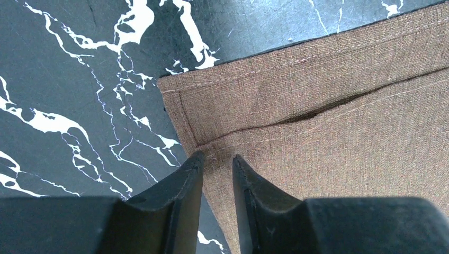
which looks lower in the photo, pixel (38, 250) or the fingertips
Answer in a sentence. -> In the photo, pixel (38, 250) appears lower than the fingertips.
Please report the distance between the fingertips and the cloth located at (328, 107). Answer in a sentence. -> The gap between the jaw tips and the cloth is about 7.7 cm.
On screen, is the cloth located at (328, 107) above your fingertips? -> Yes.
